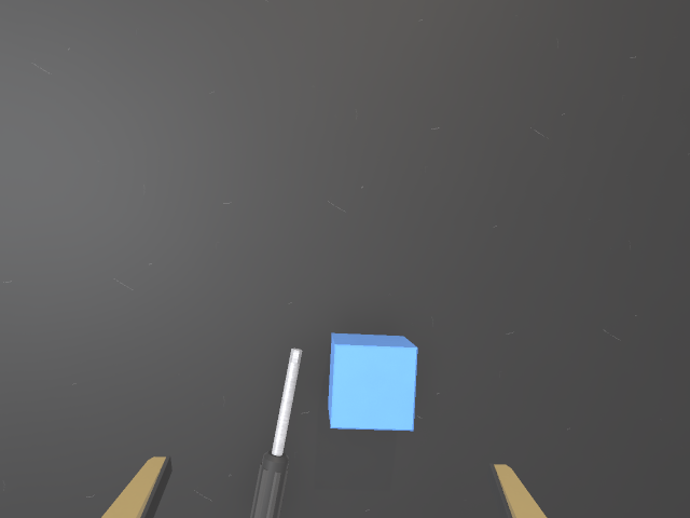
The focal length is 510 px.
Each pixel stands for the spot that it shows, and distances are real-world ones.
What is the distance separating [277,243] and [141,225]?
10.6 cm

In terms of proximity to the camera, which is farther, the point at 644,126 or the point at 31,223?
the point at 644,126

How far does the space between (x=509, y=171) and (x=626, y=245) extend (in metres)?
0.117

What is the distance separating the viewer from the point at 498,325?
41.9 cm

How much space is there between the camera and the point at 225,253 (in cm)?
40.5

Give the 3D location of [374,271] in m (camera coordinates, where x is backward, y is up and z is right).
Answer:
(-0.412, -0.010, 0.024)

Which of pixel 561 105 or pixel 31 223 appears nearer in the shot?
pixel 31 223

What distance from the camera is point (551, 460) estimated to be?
0.422 meters

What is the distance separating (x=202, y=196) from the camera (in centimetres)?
40.4

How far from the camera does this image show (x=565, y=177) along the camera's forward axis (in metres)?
0.423

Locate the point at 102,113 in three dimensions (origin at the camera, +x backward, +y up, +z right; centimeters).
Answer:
(-39.9, 11.2, -18.8)

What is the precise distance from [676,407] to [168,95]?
0.485 m

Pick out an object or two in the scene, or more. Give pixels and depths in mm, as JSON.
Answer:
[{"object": "block", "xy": [372, 382], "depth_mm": 354}, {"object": "screwdriver", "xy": [276, 457], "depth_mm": 390}]

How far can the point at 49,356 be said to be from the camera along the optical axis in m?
0.396

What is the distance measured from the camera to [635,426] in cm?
42.6

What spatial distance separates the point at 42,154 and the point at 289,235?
199 millimetres

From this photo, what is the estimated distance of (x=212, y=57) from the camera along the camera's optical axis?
404mm
